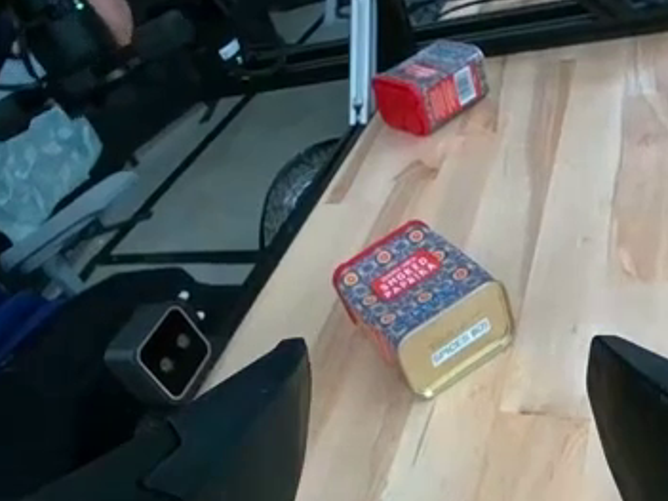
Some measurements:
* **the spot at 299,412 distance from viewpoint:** 10 centimeters.
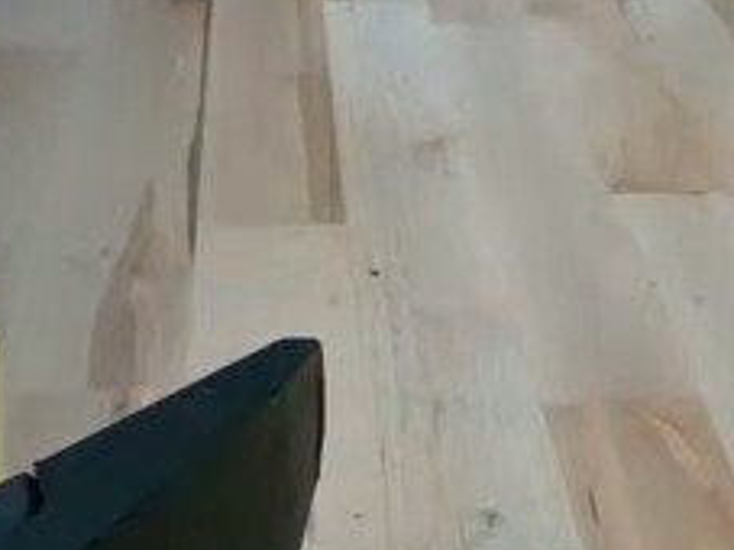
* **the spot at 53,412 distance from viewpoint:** 27 centimeters.
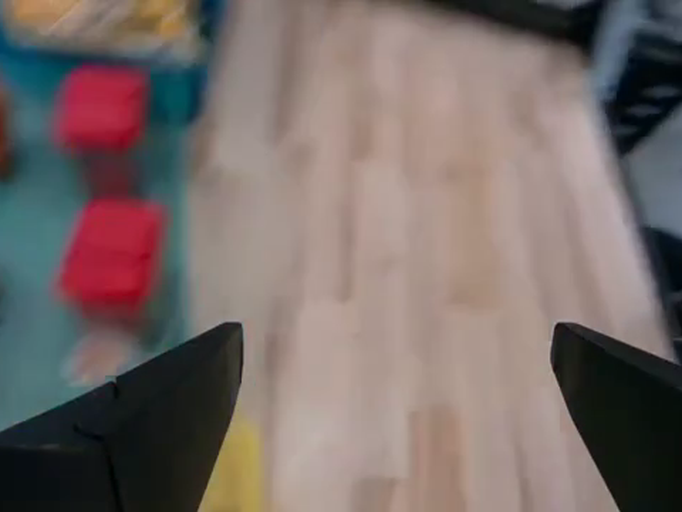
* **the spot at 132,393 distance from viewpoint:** 7 centimeters.
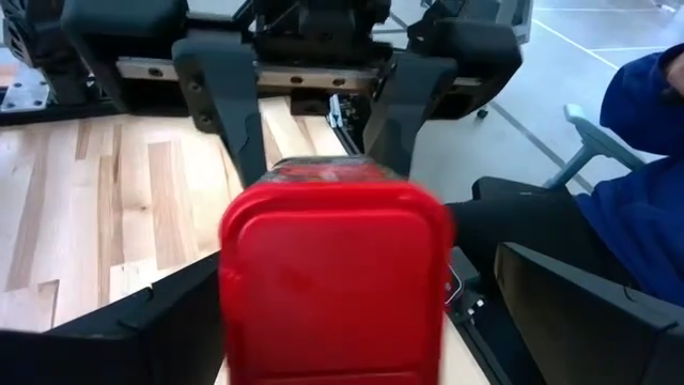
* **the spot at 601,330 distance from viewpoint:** 7 centimeters.
